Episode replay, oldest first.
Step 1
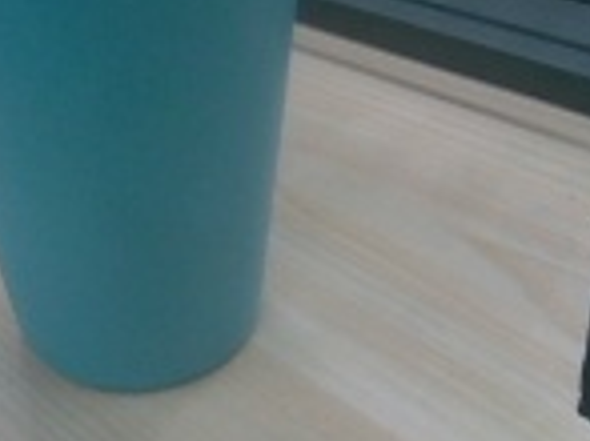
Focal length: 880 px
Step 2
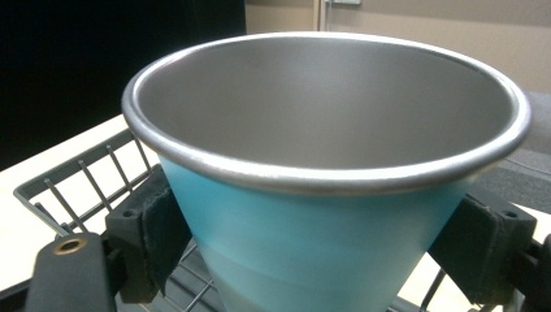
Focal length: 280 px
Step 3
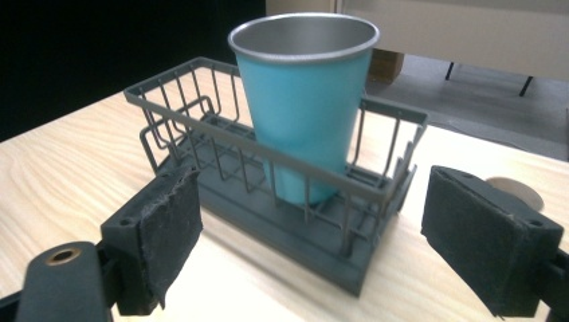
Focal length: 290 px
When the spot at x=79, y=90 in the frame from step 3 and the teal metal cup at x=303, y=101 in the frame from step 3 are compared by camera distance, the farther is the spot at x=79, y=90 in the frame from step 3.
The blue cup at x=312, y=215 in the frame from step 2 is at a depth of 44 millimetres.
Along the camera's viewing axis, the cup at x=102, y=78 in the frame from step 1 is 141 millimetres out.
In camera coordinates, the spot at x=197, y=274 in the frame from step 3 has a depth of 230 millimetres.
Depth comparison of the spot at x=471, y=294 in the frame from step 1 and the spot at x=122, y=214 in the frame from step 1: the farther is the spot at x=471, y=294 in the frame from step 1.
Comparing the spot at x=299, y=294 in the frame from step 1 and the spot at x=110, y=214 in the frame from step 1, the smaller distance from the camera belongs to the spot at x=110, y=214 in the frame from step 1.
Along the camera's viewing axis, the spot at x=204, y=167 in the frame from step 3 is 293 millimetres out.
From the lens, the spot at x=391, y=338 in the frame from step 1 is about 214 millimetres away.
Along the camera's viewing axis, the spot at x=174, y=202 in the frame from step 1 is 164 millimetres out.
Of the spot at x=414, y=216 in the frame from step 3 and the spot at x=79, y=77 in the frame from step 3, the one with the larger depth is the spot at x=79, y=77 in the frame from step 3.
